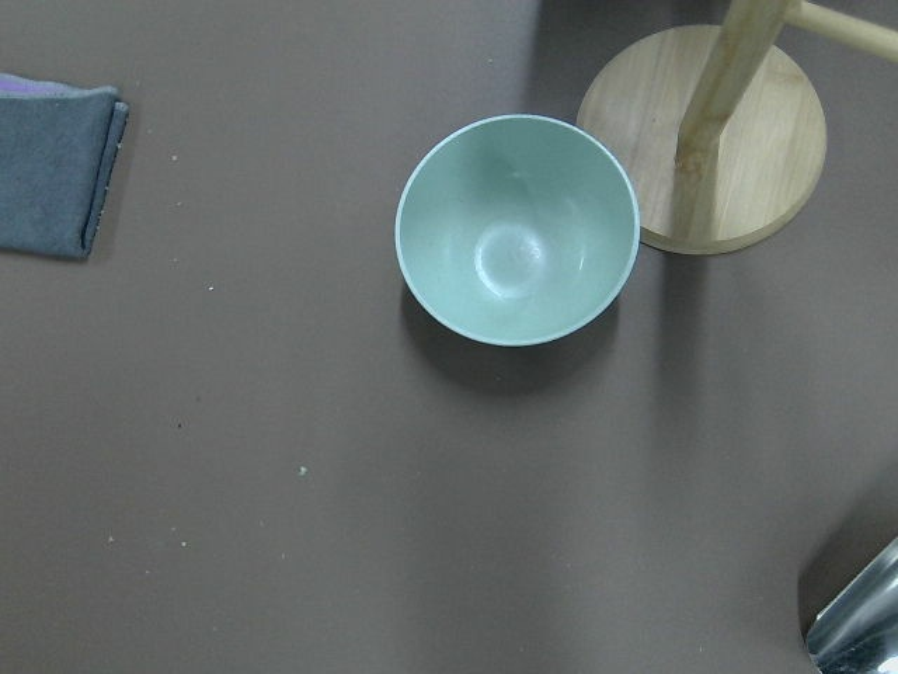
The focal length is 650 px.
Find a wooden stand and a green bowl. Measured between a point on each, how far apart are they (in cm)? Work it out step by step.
Wooden stand: pixel (709, 115), depth ≈ 36.1 cm
Green bowl: pixel (519, 214), depth ≈ 40.8 cm
Gap in the image plane ≈ 11.0 cm
Depth gap = 40.8 - 36.1 = 4.7 cm
Distance = √(gap in the image plane² + depth gap²) = √(11.0² + 4.7²) = 12.0 cm
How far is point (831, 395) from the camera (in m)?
0.375
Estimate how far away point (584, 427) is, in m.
0.390
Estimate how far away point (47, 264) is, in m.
0.459
